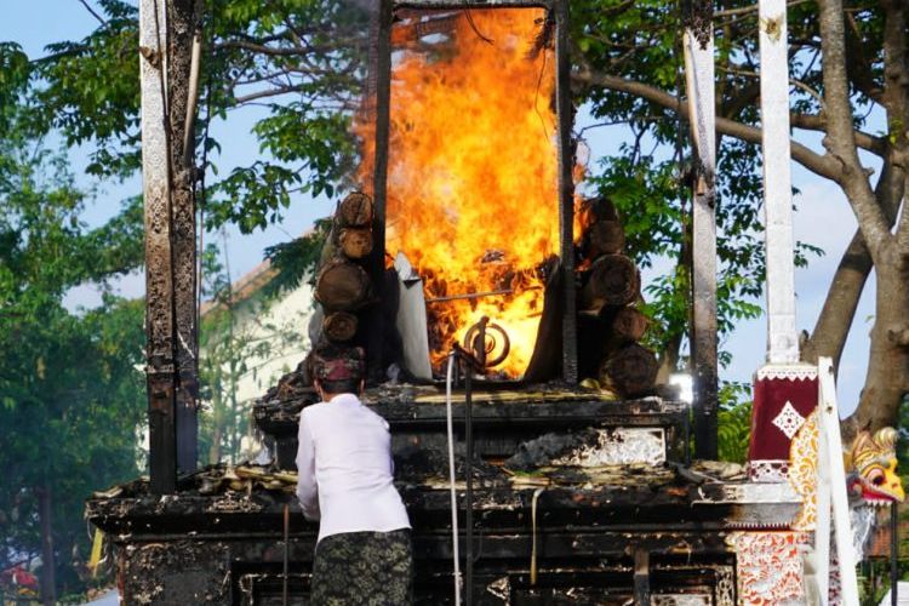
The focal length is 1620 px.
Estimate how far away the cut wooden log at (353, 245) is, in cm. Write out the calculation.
Opposite edges: (338, 242), (372, 242)
Actual size ≈ 22.2 cm
Size in pixels = 372 − 338 = 34 px
Depth = focal length × actual size / size in pixels = 1620 × 22.2 / 34 = 1057.8 cm
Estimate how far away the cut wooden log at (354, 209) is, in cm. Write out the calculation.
Opposite edges: (337, 210), (372, 210)
Actual size ≈ 23.6 cm
Size in pixels = 372 − 337 = 35 px
Depth = focal length × actual size / size in pixels = 1620 × 23.6 / 35 = 1092.3 cm
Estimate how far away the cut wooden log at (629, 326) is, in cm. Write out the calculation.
Opposite edges: (612, 324), (648, 324)
Actual size ≈ 24.2 cm
Size in pixels = 648 − 612 = 36 px
Depth = focal length × actual size / size in pixels = 1620 × 24.2 / 36 = 1089.0 cm
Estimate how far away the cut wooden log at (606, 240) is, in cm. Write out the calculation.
Opposite edges: (583, 240), (625, 240)
Actual size ≈ 29.6 cm
Size in pixels = 625 − 583 = 42 px
Depth = focal length × actual size / size in pixels = 1620 × 29.6 / 42 = 1141.7 cm
